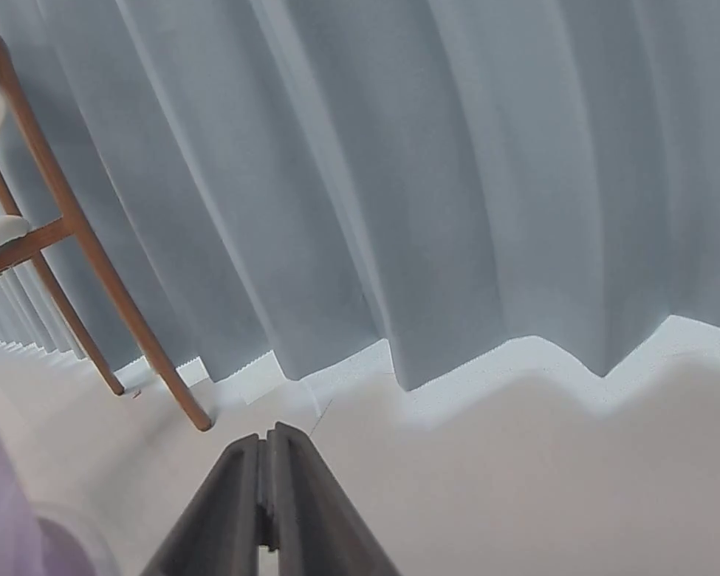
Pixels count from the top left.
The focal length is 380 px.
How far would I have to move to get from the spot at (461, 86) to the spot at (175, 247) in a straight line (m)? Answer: Roughly 0.454 m.
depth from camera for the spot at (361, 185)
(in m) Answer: I'd say 0.360 m.
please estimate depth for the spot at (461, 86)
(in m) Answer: I'd estimate 0.348 m.
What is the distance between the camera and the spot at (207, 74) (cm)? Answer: The depth is 38.2 cm.
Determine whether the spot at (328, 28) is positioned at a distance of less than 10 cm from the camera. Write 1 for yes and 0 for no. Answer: 0
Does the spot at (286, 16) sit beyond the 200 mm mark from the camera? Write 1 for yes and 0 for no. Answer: 1
